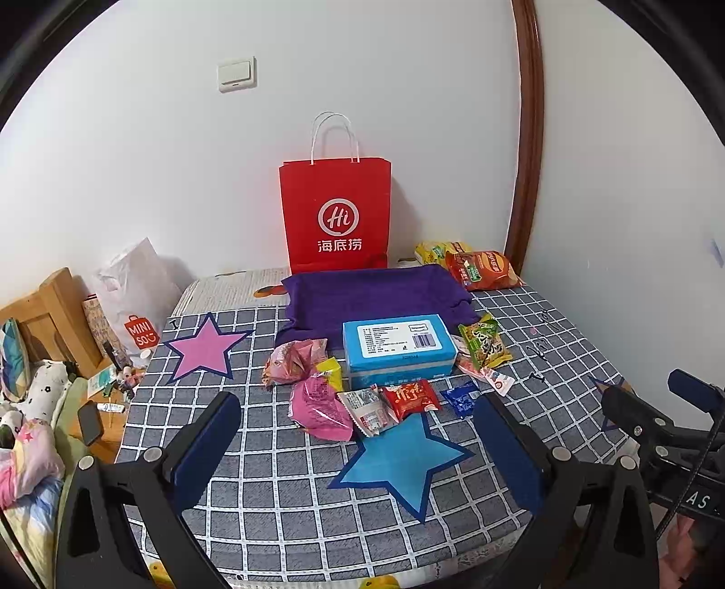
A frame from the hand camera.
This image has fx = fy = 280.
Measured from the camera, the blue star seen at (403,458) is 0.30 m away.
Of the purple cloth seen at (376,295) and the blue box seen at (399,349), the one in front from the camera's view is the blue box.
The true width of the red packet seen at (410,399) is 0.04 m.
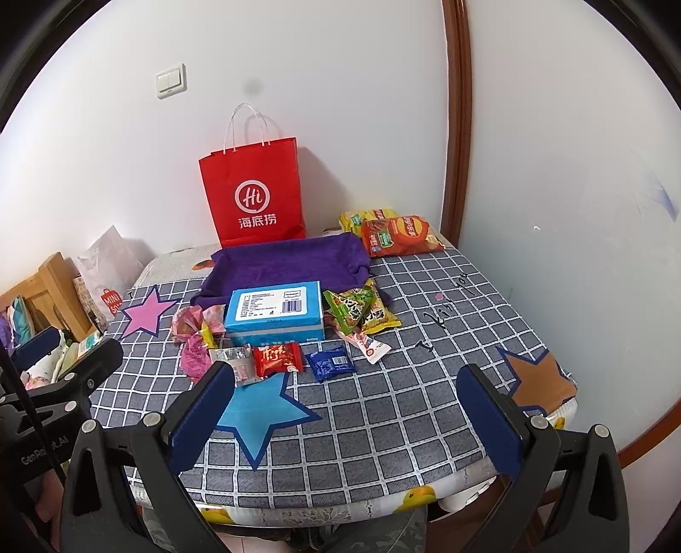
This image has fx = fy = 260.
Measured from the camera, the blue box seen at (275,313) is 0.39 m away.
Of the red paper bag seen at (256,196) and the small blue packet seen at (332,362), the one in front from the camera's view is the small blue packet.
